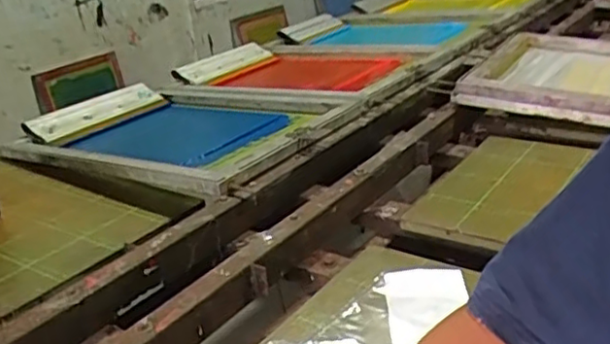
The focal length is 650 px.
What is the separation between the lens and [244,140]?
129.9 cm

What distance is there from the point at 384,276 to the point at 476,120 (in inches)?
25.72

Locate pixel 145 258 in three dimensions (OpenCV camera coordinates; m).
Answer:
(-0.222, 0.119, 0.900)

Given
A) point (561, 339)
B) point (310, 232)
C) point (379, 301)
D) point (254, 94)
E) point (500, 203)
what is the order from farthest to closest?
point (254, 94) > point (500, 203) > point (310, 232) > point (379, 301) > point (561, 339)

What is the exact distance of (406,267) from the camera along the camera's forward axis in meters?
0.897

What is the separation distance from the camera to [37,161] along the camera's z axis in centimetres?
131.3

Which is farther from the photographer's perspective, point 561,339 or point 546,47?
point 546,47

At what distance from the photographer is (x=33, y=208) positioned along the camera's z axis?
1.151 metres

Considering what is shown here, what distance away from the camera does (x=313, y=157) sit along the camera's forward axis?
118.7 centimetres

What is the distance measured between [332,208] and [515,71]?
69.5 cm

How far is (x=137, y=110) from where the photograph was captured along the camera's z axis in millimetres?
1589

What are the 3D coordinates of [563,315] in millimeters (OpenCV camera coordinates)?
(172, 95, 431)

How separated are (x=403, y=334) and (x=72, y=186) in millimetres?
727

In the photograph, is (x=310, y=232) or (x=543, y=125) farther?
(x=543, y=125)

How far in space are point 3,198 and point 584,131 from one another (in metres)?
1.094

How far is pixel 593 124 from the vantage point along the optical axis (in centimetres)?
123.0

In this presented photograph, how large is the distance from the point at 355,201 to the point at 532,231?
0.644 metres

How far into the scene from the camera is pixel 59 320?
2.637 ft

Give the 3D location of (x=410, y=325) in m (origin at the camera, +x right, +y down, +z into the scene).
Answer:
(0.127, 0.184, 0.781)

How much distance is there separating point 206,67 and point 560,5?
4.183 feet

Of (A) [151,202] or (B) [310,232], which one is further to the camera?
(A) [151,202]

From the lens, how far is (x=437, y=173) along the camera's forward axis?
1.270m

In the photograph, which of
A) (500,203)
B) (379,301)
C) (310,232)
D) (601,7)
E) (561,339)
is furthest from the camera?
(601,7)
